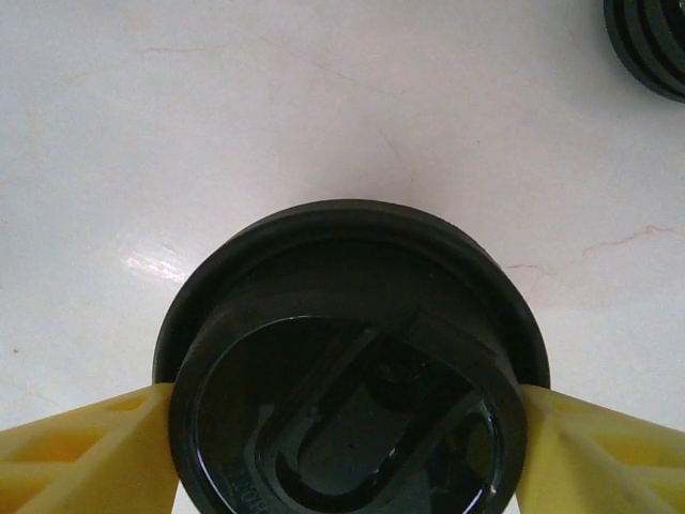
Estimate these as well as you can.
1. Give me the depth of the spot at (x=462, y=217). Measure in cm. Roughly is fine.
Around 19 cm.
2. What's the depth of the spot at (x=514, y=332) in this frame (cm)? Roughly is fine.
It's roughly 10 cm from the lens.
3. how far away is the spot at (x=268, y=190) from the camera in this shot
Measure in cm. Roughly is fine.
19 cm or so.
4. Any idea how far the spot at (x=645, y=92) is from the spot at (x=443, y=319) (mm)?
Estimated: 164 mm.
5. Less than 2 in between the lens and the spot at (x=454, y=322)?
No.
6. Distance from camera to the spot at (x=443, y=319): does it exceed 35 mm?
Yes.
